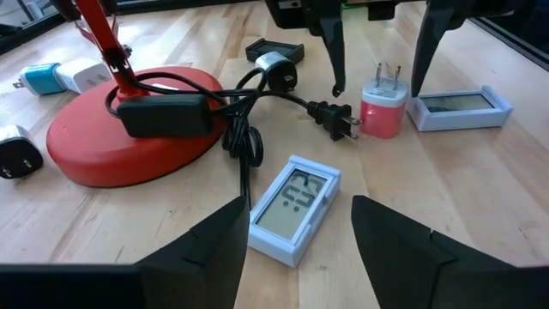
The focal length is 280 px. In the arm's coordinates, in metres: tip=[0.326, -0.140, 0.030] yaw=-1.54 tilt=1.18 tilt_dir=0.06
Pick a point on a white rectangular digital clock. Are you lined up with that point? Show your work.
White rectangular digital clock: pixel (294, 206)
Where the gripper would land if lowered vertically: (303, 257)
Offset right in the image ~ -0.003 m
Offset up in the image ~ 0.027 m
Image right, in the arm's axes = (cos(yaw), sin(yaw)) = (cos(-1.54), sin(-1.54)) = (0.031, -1.000)
Image up, in the arm's axes = (-sin(yaw), cos(yaw)) = (1.000, 0.031)
Move = offset right * image right + offset up * image up = -0.003 * (0.031, -1.000) + 0.027 * (1.000, 0.031) = (0.027, 0.004) m
Goal = tip + move = (0.326, -0.140) + (0.027, 0.004) = (0.353, -0.136) m
Distance to move = sqrt(0.027**2 + 0.004**2) = 0.027 m
Lined up (within 0.02 m)? 0.027 >= 0.02, so no
